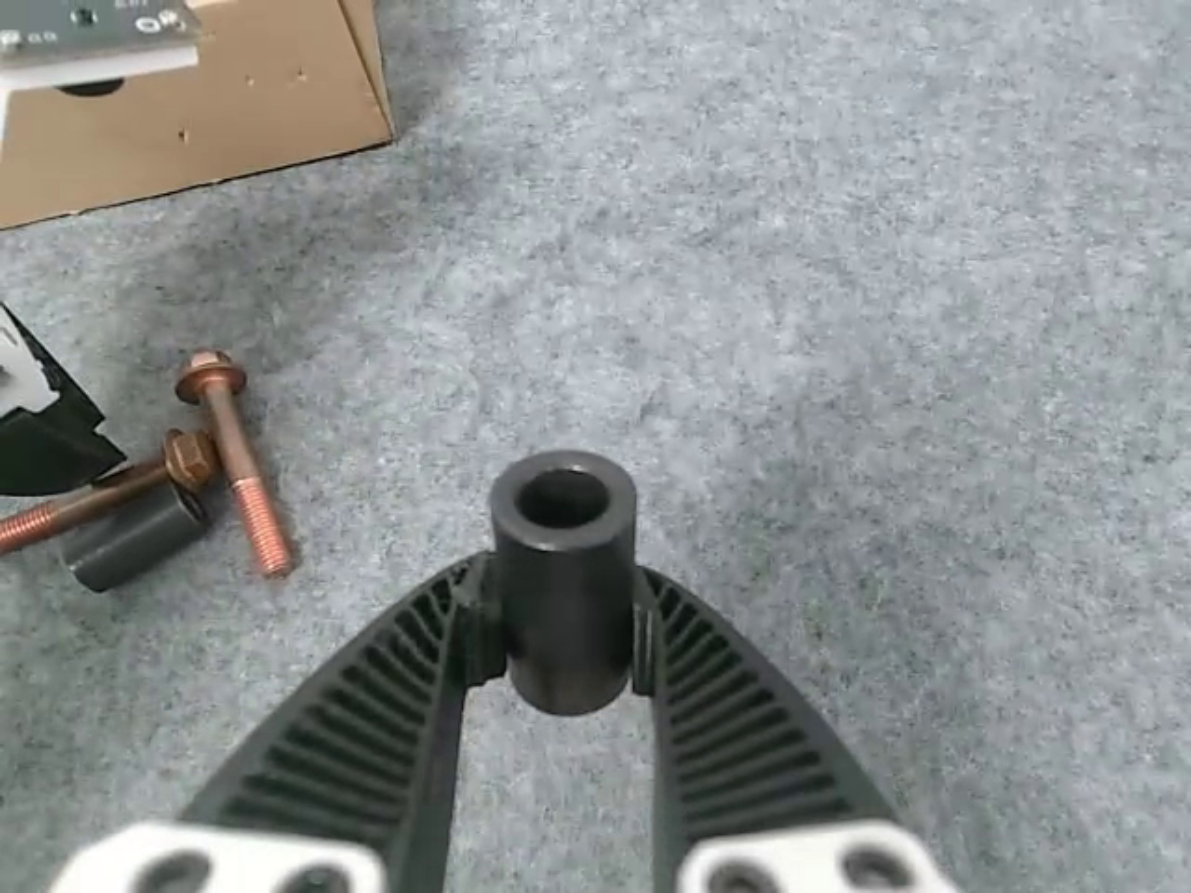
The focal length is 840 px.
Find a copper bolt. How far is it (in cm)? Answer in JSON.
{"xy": [213, 380], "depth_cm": 25.8}
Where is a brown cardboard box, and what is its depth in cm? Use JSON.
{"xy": [283, 88], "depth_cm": 27.8}
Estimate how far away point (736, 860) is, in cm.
7.6
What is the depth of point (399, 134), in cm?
31.4
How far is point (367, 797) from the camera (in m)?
0.084
